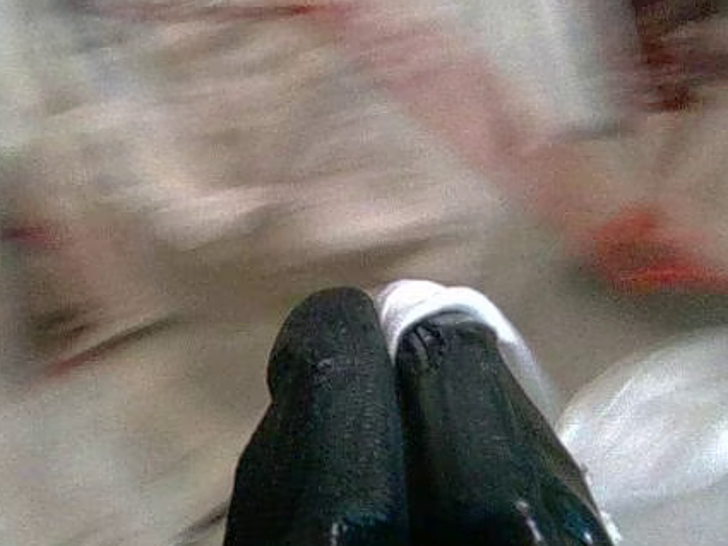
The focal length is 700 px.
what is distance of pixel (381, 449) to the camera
About 0.064 m.
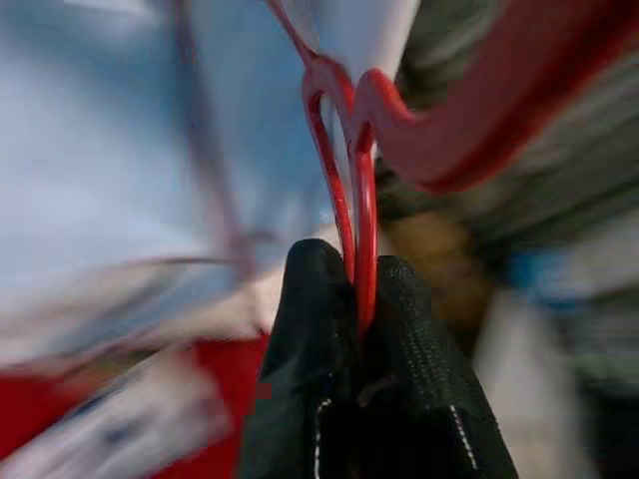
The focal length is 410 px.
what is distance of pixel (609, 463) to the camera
About 0.829 m.
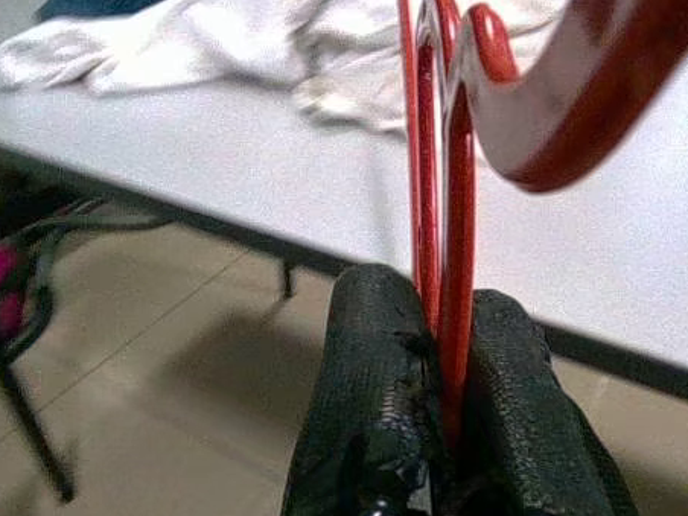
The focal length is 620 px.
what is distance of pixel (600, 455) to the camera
About 0.061 m.
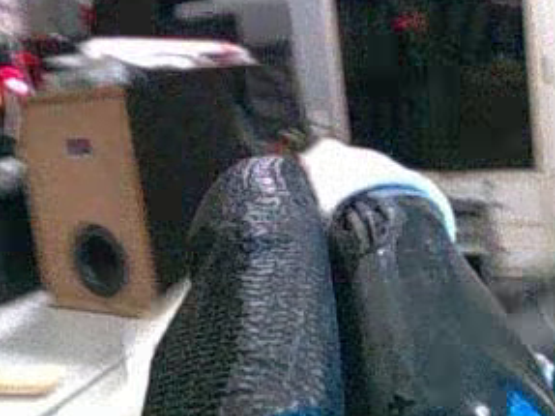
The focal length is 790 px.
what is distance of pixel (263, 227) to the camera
About 0.078 m.
